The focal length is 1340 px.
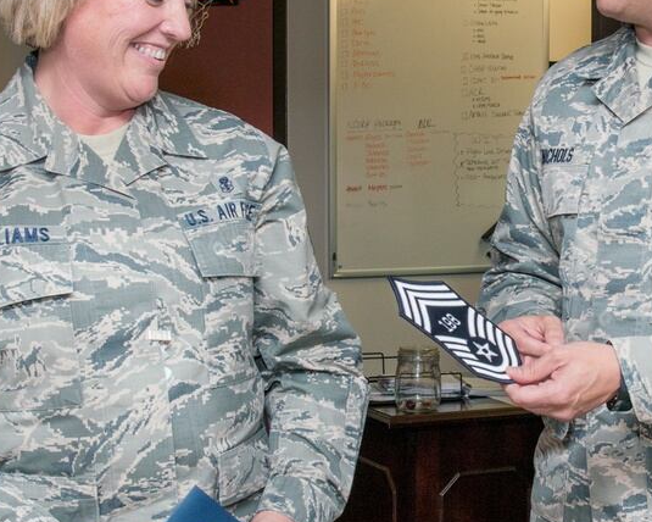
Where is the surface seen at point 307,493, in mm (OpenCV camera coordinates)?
(-23, 290, 1686)

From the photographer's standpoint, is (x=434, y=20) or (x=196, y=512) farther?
(x=434, y=20)

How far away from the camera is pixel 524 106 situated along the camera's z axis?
6563mm

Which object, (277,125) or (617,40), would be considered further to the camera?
(277,125)

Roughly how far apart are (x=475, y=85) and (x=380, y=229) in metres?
0.85

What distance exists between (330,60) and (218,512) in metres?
4.87

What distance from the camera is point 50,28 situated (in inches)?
66.2

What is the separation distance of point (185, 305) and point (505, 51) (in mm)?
5166

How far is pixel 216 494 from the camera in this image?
166 cm

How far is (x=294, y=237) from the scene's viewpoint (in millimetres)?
1786

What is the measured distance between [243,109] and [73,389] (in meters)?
4.91

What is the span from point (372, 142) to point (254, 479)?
4764 mm

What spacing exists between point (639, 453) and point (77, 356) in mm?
756

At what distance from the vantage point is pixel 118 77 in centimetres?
169

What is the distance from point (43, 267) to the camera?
5.28ft

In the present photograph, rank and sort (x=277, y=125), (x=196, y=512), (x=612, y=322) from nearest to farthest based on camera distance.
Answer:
(x=196, y=512)
(x=612, y=322)
(x=277, y=125)

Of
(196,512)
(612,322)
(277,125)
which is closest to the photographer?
(196,512)

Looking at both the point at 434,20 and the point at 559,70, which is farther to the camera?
the point at 434,20

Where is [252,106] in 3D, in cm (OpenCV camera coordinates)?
(-35, -74, 643)

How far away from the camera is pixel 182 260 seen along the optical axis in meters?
1.67

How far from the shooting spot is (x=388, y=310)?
6506mm

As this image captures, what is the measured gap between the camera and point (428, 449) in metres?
3.71

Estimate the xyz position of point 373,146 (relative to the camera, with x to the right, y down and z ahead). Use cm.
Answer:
(23, -54, 640)
